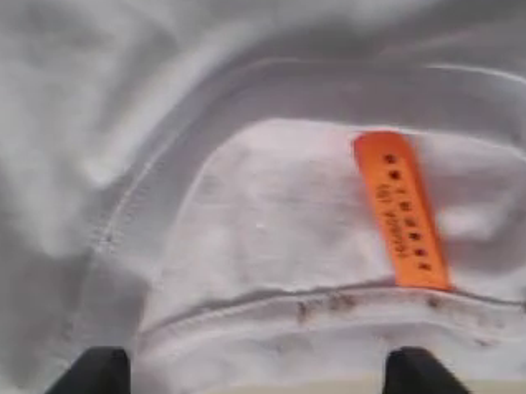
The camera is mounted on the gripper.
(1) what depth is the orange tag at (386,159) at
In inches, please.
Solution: It's 8.5 inches away.
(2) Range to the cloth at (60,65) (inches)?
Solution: Maybe 8.3 inches.
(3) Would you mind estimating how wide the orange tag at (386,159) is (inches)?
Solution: Best guess: 0.6 inches.
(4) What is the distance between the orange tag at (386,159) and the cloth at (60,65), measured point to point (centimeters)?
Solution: 8.9 centimeters
